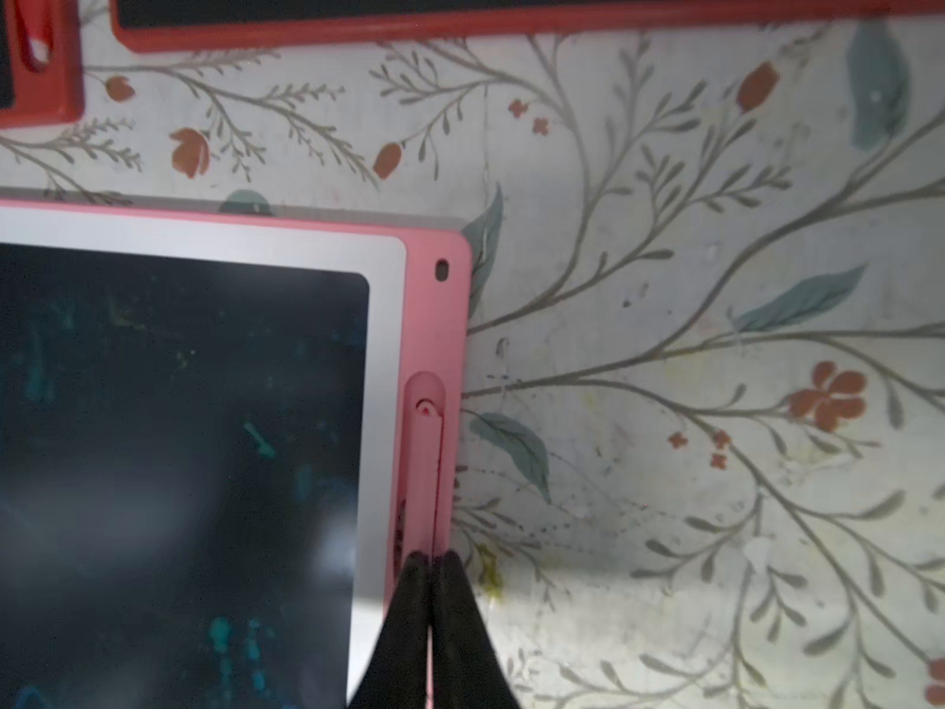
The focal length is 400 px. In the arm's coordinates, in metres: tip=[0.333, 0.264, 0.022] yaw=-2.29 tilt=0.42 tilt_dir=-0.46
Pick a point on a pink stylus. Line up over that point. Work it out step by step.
Pink stylus: at (425, 465)
Where the gripper would land: (439, 573)
Offset right in the picture ~ -0.004 m
Offset up in the picture ~ 0.023 m
Picture right, in the arm's axes = (cos(yaw), sin(yaw)) = (cos(-2.29), sin(-2.29)) = (-0.659, -0.752)
Picture up, in the arm's axes = (-sin(yaw), cos(yaw)) = (0.752, -0.659)
Move = offset right * picture right + offset up * picture up = -0.004 * (-0.659, -0.752) + 0.023 * (0.752, -0.659) = (0.020, -0.012) m
Goal = tip + move = (0.333, 0.264) + (0.020, -0.012) = (0.353, 0.252) m
Distance to move = sqrt(0.020**2 + (-0.012)**2) = 0.023 m
Lined up to begin with (within 0.02 m)? 0.023 >= 0.02, so no
